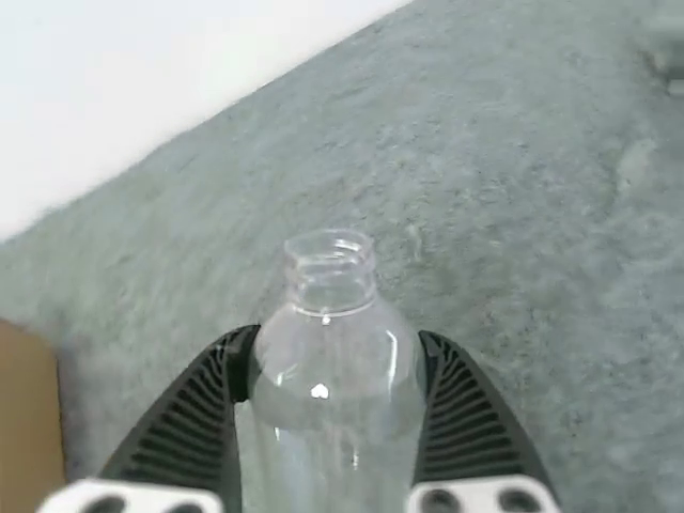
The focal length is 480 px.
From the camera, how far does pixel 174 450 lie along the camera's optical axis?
87 mm

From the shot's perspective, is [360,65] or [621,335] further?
[360,65]

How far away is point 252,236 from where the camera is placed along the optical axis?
1.221ft

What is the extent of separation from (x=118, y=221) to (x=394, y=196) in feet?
0.795

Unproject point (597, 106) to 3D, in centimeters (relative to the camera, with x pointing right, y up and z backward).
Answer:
(18.7, 11.5, -36.9)

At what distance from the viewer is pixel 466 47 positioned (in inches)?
17.73

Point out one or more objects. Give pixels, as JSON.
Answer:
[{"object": "uncapped bottle", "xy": [326, 397]}]

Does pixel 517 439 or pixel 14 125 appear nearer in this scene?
pixel 517 439

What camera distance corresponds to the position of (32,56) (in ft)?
1.184

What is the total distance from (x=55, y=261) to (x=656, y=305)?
0.443m

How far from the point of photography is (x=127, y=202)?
0.431 metres

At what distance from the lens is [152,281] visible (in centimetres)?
36.9

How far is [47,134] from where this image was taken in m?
0.401

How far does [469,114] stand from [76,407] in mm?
360

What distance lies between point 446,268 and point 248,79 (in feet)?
0.917

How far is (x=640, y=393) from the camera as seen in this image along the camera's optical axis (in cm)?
24.5

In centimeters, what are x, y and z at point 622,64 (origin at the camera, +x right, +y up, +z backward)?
(21.8, 15.6, -39.0)

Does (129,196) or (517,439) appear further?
(129,196)
